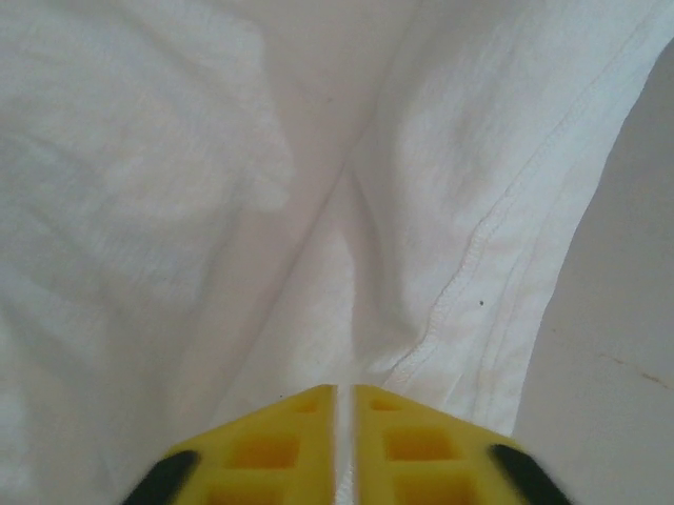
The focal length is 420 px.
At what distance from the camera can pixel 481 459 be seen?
0.061 metres

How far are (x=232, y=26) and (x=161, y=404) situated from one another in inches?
6.10

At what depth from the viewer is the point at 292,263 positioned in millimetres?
160

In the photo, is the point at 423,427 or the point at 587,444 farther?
the point at 587,444

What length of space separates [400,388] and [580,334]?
3.66 inches

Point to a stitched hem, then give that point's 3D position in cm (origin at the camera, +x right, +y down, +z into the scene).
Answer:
(463, 263), at (4.4, 0.4, 14.4)

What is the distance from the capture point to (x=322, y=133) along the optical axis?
175mm

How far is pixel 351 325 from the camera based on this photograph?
0.524ft

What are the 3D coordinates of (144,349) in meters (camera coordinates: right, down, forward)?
(-0.067, 0.034, 0.143)

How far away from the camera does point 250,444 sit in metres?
0.070

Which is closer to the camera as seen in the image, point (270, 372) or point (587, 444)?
point (270, 372)

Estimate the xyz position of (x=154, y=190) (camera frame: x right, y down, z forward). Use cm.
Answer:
(-6.9, -2.3, 15.5)

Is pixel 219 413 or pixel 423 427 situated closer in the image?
pixel 423 427

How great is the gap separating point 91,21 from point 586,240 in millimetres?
236

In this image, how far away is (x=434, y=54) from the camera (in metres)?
0.143

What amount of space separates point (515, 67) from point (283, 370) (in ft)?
0.428

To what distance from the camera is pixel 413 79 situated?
0.145 metres

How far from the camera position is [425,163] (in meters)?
0.137
